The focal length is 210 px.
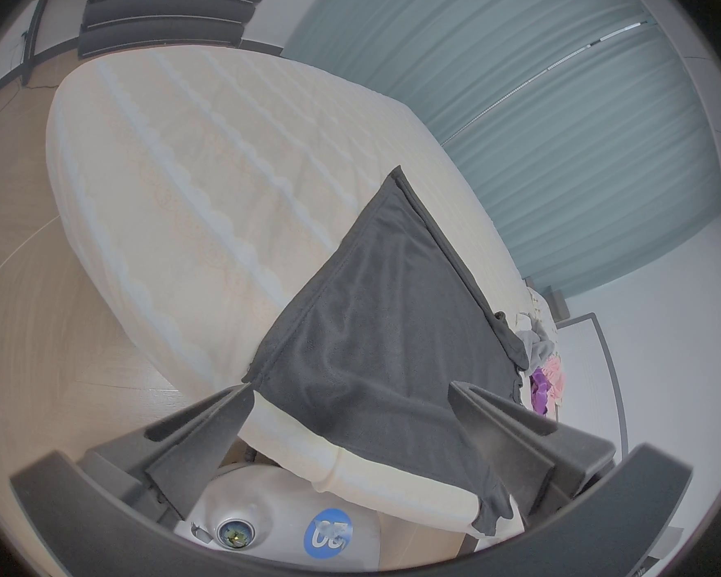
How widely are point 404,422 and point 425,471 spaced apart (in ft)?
0.231

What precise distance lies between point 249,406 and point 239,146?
8.67 inches

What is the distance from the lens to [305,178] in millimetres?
209

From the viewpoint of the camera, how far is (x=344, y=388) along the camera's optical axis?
0.484ft

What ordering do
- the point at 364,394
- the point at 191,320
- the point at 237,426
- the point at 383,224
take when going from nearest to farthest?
the point at 237,426
the point at 191,320
the point at 364,394
the point at 383,224

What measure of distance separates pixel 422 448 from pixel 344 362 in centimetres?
12.8

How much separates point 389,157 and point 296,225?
329 millimetres

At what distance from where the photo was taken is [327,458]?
13.6cm

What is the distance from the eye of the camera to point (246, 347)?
0.414ft

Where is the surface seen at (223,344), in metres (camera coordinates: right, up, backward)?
(-0.087, -0.036, -0.118)

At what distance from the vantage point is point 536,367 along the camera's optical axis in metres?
0.549

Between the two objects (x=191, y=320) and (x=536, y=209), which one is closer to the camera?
(x=191, y=320)

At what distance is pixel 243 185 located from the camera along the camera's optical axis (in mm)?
157

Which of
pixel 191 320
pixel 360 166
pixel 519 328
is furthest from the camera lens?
pixel 519 328

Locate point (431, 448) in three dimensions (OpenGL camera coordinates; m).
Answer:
(0.075, -0.166, -0.184)

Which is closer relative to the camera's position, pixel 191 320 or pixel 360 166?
pixel 191 320

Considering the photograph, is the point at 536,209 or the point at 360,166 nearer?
the point at 360,166

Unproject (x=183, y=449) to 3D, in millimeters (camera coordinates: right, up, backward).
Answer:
(-52, -48, -41)

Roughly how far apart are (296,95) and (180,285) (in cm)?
36.0

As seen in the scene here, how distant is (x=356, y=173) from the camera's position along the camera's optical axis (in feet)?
0.920

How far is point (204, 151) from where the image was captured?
0.453 feet

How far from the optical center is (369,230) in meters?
0.242

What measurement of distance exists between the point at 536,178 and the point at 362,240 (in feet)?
5.553
